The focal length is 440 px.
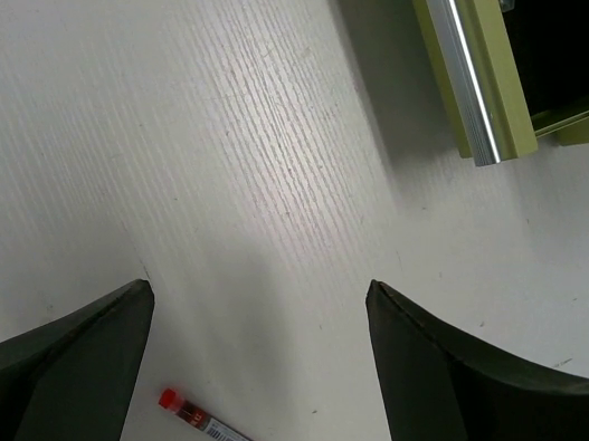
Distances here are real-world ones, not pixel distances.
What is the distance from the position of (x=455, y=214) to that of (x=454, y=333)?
17.1cm

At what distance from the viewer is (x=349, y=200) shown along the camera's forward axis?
24.5 centimetres

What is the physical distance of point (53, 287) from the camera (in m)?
0.216

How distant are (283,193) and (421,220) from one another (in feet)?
0.270

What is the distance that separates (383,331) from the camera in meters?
0.130

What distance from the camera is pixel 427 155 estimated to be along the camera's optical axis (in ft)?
0.829

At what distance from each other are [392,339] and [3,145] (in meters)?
0.203

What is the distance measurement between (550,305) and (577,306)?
0.065ft

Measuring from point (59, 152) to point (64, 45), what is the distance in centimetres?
5.2

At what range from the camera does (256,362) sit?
239 mm

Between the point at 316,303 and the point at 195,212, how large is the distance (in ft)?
0.274

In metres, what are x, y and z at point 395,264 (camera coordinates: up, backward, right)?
(-0.025, -0.252, 0.057)

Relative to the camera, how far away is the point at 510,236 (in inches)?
10.49

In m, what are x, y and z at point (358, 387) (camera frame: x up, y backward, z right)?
(-0.098, -0.252, 0.037)

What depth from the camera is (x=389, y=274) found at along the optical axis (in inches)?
9.92

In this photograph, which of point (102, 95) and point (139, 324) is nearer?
point (139, 324)

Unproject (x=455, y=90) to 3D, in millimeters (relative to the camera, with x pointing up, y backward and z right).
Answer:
(54, -187, 67)

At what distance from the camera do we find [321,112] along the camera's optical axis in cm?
23.9

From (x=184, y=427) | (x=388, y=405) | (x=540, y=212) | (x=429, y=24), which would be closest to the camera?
(x=388, y=405)

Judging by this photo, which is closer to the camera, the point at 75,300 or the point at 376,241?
the point at 75,300

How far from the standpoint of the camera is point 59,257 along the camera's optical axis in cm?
21.6

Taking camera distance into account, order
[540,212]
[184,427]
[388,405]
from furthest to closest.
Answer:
[540,212] > [184,427] > [388,405]
